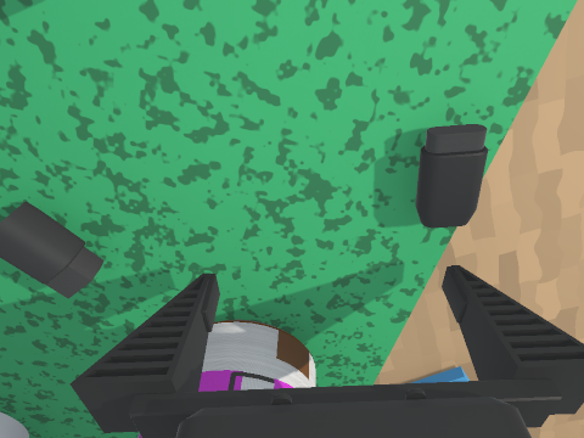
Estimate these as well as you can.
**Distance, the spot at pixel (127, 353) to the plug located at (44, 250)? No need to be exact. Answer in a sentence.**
The plug located at (44, 250) lies at a distance from the spot at pixel (127, 353) of about 6 cm.

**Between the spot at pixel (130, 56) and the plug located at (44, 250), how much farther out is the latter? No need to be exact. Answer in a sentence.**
In this image, the plug located at (44, 250) is behind the spot at pixel (130, 56) by roughly 2 cm.

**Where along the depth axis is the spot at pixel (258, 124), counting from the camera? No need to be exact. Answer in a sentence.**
From the viewpoint of this photo, the spot at pixel (258, 124) is 12 cm away.

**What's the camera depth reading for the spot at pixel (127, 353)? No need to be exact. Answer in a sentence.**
The distance between the lens and the spot at pixel (127, 353) is 11 cm.

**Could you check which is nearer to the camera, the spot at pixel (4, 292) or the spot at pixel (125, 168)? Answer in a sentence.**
In the comparison between the spot at pixel (4, 292) and the spot at pixel (125, 168), the closer to the camera is the spot at pixel (125, 168).

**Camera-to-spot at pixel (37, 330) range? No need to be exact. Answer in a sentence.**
The spot at pixel (37, 330) has a depth from the camera of 18 cm.

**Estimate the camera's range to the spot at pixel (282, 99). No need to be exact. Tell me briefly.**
The depth of the spot at pixel (282, 99) is 12 cm.

